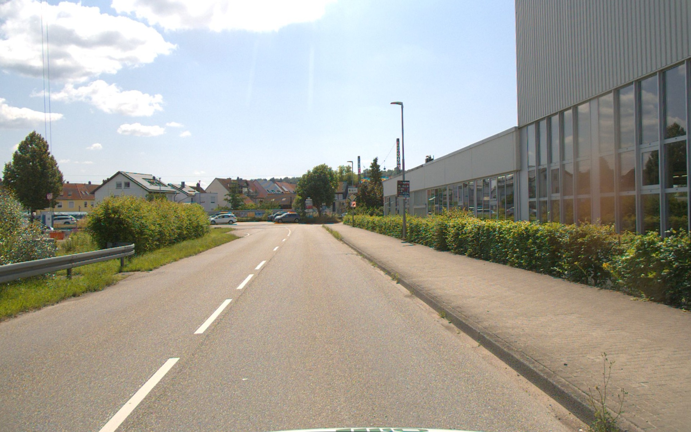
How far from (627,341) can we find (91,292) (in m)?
10.9

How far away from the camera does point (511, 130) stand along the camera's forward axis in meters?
21.9

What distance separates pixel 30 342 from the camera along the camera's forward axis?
24.9 feet

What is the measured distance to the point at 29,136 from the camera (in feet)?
228

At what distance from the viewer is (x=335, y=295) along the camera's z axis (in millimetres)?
11019

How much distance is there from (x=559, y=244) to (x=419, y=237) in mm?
14673

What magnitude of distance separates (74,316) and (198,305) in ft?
6.43

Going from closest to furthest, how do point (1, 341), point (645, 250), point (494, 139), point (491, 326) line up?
point (491, 326), point (1, 341), point (645, 250), point (494, 139)

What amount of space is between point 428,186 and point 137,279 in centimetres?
2417

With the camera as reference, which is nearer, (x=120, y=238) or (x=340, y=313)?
(x=340, y=313)

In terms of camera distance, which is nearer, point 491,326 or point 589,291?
point 491,326

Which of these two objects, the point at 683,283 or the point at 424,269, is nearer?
the point at 683,283

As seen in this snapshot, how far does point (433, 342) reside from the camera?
23.1ft

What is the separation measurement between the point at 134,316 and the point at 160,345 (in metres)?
2.45

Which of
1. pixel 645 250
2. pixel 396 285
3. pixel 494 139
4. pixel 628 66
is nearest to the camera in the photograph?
pixel 645 250

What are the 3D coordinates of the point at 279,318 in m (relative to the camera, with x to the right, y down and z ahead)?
(-1.07, 1.50, 8.66)

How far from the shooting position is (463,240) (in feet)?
61.6

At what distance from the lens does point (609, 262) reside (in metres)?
9.71

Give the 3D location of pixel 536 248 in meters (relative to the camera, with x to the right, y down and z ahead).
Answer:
(4.03, 0.74, 12.67)

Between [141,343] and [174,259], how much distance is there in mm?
15260

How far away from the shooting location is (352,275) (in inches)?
578

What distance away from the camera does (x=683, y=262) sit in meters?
7.74

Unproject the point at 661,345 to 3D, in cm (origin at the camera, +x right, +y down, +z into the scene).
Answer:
(305, 125, 570)
